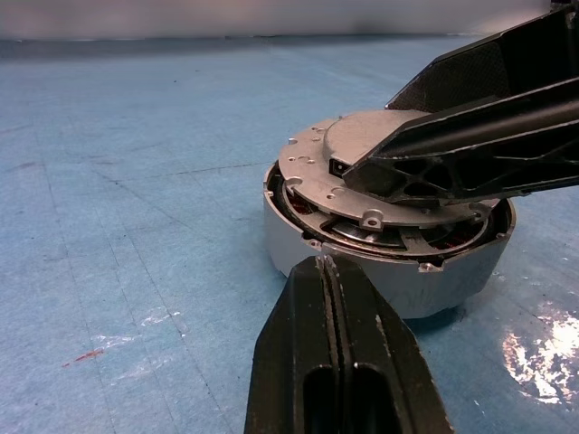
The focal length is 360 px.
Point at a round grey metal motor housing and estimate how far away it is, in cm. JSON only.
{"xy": [429, 258], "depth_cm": 10.6}
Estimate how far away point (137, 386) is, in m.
0.10
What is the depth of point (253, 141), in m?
0.24
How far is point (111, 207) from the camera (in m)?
0.17
